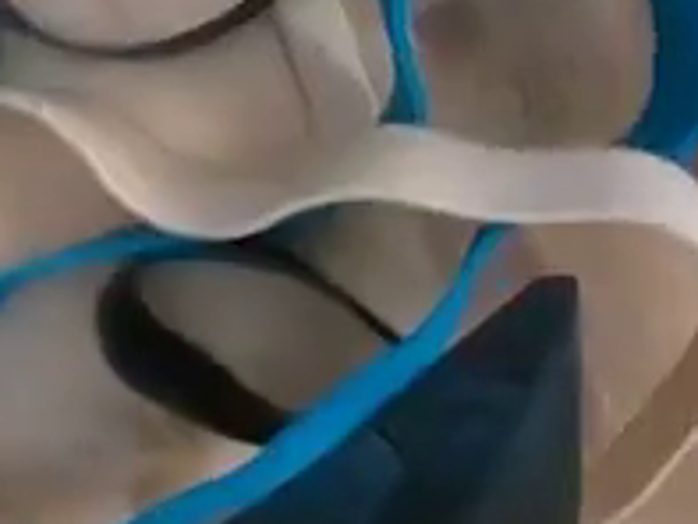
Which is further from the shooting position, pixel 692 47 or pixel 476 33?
pixel 476 33

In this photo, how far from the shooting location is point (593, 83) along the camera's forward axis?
0.19 meters

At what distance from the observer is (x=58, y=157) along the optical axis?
0.639 ft

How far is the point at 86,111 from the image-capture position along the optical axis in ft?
0.62

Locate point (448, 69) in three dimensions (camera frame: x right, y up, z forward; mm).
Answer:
(16, 32, 190)

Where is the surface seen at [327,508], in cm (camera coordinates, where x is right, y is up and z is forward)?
(-0.1, -1.3, 6.6)

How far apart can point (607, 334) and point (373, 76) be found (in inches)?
2.31

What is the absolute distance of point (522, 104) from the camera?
190 millimetres

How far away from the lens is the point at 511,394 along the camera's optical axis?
0.08 metres

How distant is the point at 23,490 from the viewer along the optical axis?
7.98 inches

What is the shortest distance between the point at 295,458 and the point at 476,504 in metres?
0.10

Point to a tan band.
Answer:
(310, 196)

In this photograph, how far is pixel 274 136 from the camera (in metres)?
0.19

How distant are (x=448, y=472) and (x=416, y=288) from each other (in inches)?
5.00

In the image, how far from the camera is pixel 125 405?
7.88 inches

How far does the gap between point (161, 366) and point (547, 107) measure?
72 millimetres
